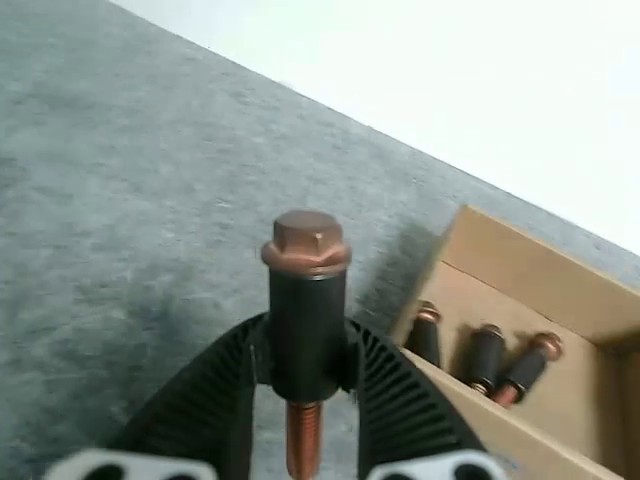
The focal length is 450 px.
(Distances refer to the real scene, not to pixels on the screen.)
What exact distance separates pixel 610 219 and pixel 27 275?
18.15 inches

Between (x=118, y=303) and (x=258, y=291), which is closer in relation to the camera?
(x=118, y=303)

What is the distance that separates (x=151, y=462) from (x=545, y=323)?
0.981 ft

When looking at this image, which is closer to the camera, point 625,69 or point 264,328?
point 264,328

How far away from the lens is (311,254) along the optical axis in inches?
4.29

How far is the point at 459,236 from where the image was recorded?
311 mm

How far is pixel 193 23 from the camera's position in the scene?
462 mm

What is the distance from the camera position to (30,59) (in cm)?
35.7

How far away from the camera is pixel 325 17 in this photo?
1.361ft

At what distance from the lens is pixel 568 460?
0.18 metres

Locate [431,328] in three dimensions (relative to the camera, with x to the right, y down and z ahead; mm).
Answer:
(56, 50, 253)

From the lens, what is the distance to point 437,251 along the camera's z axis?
27.9cm

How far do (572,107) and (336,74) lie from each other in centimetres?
21.3

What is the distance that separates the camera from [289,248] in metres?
0.11

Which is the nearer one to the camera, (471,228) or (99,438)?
(99,438)

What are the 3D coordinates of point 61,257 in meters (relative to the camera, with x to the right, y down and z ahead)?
(-0.138, 0.009, 0.231)

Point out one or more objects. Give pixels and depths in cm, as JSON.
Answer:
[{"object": "sleeved bolt", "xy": [305, 301], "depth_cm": 10.9}]

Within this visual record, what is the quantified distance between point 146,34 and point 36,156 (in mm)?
232
